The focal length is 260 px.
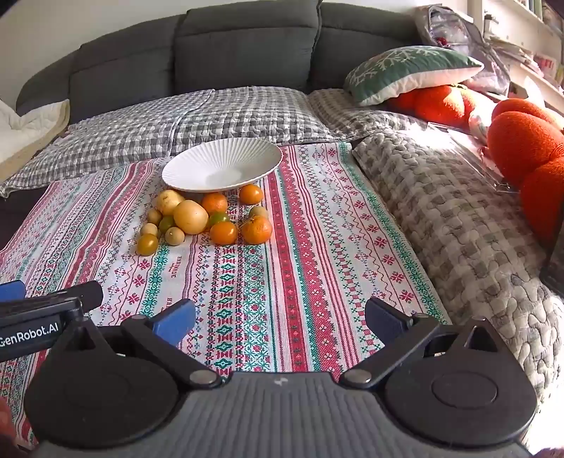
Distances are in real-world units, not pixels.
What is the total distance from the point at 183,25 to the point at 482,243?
1.24 m

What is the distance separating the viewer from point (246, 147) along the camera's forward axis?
1.610ft

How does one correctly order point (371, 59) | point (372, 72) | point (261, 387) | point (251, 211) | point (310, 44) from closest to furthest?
point (261, 387) < point (251, 211) < point (372, 72) < point (371, 59) < point (310, 44)

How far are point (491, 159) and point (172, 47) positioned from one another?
1172 millimetres

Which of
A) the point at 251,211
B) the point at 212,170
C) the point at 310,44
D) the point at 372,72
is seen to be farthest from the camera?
the point at 310,44

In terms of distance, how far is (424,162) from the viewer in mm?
367

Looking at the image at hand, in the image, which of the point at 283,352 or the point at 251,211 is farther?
the point at 251,211

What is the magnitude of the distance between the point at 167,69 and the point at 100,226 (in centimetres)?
85.7

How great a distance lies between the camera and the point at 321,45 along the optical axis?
80.4cm

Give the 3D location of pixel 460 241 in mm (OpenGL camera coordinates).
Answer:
(212, -2, -255)

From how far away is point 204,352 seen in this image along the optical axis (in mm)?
223

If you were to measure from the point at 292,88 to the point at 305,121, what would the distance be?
459mm

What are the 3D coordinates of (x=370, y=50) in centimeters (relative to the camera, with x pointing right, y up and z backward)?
(35.5, 73.9, -78.4)

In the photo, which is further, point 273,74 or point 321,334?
point 273,74

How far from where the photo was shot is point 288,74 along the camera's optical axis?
0.85 m

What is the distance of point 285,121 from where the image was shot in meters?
0.54

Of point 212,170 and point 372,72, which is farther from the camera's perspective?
point 372,72

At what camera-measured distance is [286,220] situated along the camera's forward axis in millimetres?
362

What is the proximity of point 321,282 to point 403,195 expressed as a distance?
0.658ft

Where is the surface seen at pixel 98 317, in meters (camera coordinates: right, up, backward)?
(-0.206, -0.089, -0.238)

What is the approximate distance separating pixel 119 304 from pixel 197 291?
99 millimetres

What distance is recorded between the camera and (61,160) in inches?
20.72

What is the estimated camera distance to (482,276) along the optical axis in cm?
21.6
